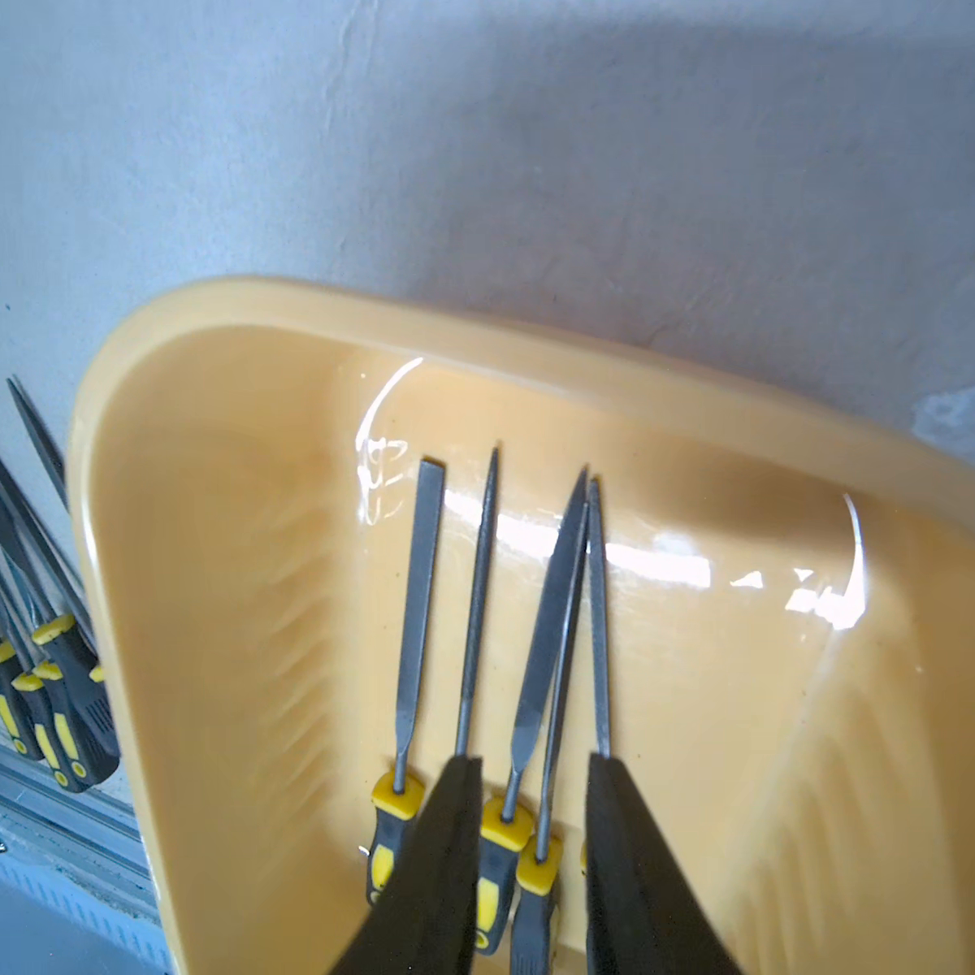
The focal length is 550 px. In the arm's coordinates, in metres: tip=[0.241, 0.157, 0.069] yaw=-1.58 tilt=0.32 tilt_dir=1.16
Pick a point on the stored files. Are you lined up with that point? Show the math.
Stored files: pixel (418, 591)
Going straight down, the gripper lands at: (599, 616)
Gap right in the picture: about -0.053 m
Gap up in the picture: about -0.001 m
Picture right, in the arm's axes = (cos(yaw), sin(yaw)) = (cos(-1.58), sin(-1.58)) = (-0.009, -1.000)
Picture up, in the arm's axes = (-sin(yaw), cos(yaw)) = (1.000, -0.009)
Move = gap right * picture right + gap up * picture up = -0.053 * (-0.009, -1.000) + (-0.001) * (1.000, -0.009) = (-0.001, 0.053) m
New position = tip + move = (0.241, 0.157) + (-0.001, 0.053) = (0.240, 0.210) m
Distance to move = sqrt((-0.001)^2 + 0.053^2) = 0.053 m
Lined up (within 0.02 m)? 0.053 >= 0.02, so no
